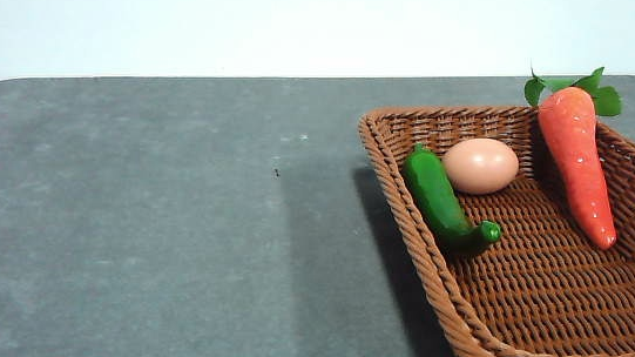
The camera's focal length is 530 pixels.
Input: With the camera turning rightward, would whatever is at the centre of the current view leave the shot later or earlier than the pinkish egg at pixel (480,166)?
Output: earlier
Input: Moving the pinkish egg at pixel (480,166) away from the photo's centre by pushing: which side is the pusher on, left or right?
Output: left
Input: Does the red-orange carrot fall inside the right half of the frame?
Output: yes
